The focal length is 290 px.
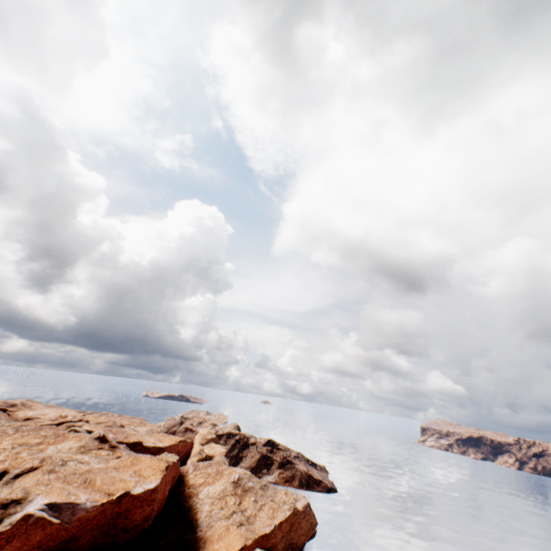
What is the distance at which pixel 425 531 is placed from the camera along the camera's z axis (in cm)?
6235

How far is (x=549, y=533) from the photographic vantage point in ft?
236

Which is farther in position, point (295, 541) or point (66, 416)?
point (66, 416)

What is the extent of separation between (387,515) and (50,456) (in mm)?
71090

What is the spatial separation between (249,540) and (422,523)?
5117cm

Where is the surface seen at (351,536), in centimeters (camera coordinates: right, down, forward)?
(1435, 5048, 5508)

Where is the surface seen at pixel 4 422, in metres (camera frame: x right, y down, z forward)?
(-58.43, 31.93, 60.79)

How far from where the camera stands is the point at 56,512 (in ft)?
91.8

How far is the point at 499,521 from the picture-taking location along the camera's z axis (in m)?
74.6

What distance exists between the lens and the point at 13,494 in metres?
27.8

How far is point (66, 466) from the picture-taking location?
1503 inches

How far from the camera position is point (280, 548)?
41.4m

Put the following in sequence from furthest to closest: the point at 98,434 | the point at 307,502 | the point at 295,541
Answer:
the point at 98,434, the point at 307,502, the point at 295,541

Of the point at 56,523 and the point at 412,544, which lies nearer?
the point at 56,523

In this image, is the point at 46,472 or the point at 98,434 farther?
the point at 98,434

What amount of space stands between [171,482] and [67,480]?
681 inches

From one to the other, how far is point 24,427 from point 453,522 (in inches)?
3773

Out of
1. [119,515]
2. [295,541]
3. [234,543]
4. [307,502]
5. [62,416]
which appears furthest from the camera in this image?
[62,416]

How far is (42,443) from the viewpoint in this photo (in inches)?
1929

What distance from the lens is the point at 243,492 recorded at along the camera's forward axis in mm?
50892

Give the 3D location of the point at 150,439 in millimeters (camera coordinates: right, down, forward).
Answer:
(-30750, 40685, 69995)

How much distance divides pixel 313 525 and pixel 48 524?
3985cm

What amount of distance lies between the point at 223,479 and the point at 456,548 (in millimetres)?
47813
